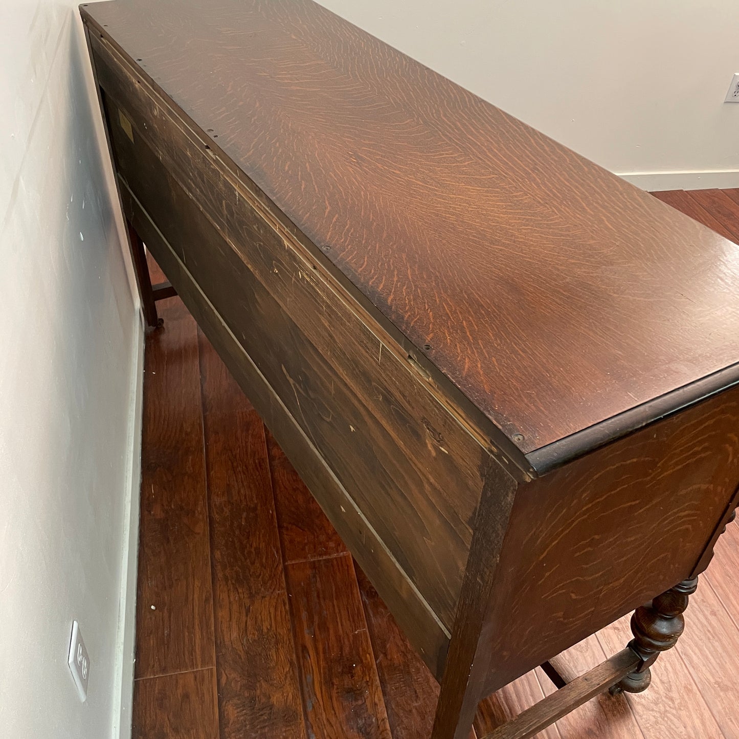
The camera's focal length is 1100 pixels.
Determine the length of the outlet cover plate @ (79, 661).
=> Approx. 0.11 m.
